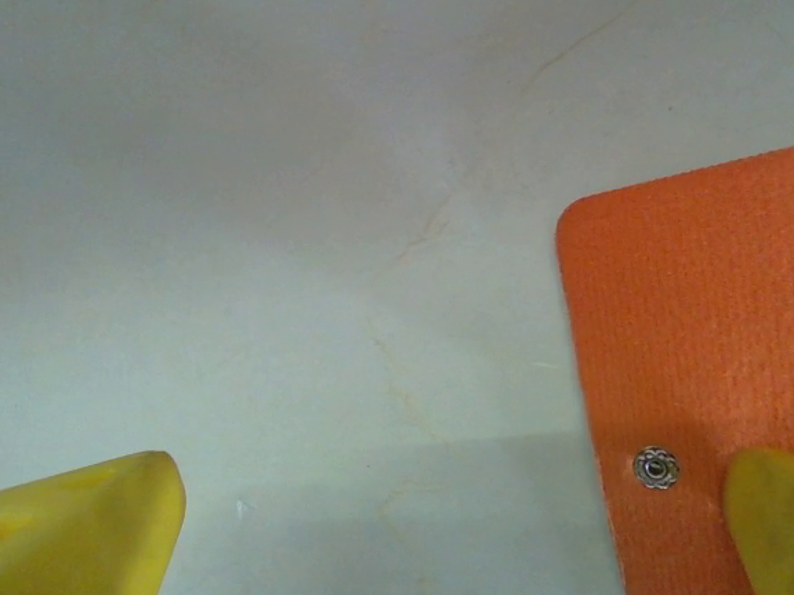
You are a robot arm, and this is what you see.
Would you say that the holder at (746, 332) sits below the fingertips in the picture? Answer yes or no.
No.
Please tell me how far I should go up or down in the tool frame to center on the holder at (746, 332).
Up 2.3 cm.
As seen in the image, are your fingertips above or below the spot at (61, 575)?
Above.
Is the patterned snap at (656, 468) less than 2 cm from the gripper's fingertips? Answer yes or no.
No.
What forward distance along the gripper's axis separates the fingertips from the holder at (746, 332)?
1.1 cm.
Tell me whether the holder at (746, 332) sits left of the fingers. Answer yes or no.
No.
